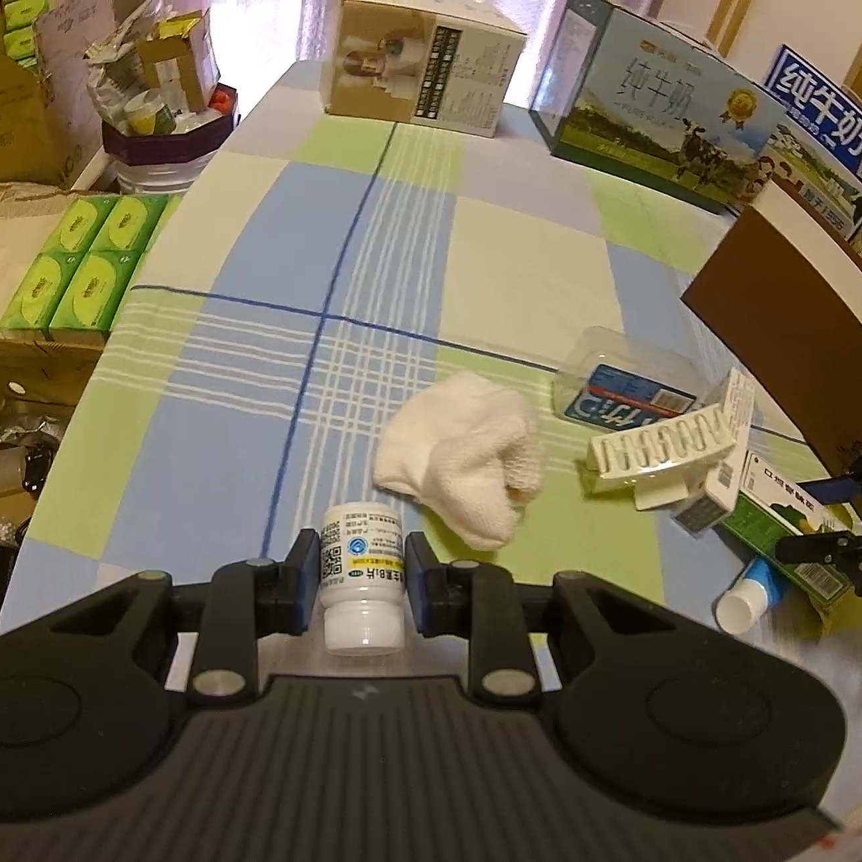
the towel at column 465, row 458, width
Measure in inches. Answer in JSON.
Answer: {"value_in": 3.2}
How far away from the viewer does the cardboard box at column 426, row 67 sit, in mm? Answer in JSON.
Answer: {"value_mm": 391}
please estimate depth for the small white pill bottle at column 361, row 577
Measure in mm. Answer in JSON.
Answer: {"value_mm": 135}
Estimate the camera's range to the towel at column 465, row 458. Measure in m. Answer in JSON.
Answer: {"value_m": 0.200}
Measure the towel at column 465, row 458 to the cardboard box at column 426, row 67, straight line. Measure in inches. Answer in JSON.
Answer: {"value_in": 16.2}
